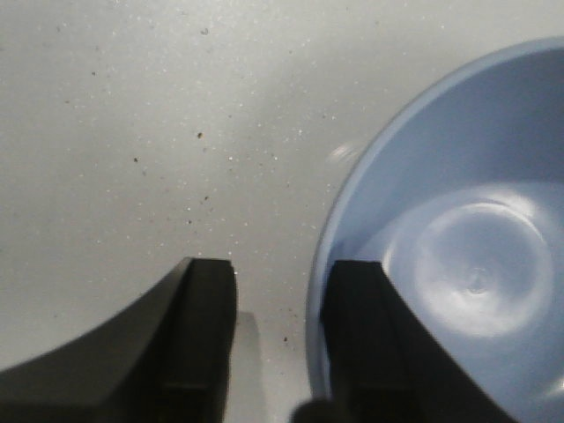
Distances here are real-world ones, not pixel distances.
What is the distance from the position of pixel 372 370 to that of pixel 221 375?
2.9 cm

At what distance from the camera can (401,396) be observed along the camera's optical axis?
71 mm

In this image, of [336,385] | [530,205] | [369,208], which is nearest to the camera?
[336,385]

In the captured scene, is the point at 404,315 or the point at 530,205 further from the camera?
the point at 530,205

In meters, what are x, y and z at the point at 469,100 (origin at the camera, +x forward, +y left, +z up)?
(0.118, -0.050, 0.025)

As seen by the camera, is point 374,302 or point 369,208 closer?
point 374,302

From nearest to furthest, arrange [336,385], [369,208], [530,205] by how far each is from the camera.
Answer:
[336,385] < [369,208] < [530,205]

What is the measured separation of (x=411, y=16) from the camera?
0.529 feet

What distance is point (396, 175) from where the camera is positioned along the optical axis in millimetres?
133

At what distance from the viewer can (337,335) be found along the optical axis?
0.308 ft

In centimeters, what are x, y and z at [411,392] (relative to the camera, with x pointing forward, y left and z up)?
(7.1, -2.1, -3.3)

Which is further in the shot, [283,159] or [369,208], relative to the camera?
[283,159]

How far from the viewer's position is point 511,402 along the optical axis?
0.151 m

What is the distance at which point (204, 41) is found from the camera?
0.516ft

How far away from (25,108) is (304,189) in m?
0.102

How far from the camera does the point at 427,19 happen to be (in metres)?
0.162

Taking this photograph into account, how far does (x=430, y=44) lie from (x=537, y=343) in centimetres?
11.4

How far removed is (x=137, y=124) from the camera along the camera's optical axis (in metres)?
0.155

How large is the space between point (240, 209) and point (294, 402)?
71 mm

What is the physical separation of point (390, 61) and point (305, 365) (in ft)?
0.378

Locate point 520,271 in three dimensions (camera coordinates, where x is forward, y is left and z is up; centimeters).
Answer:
(15.6, -8.5, -2.9)

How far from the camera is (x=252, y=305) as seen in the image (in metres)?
0.155
